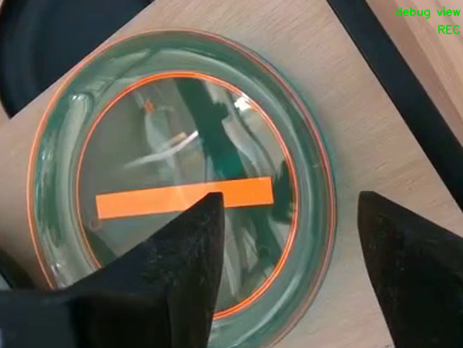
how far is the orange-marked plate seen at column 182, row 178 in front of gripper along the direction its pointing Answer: 69 millimetres
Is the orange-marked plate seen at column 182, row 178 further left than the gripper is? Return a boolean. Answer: true
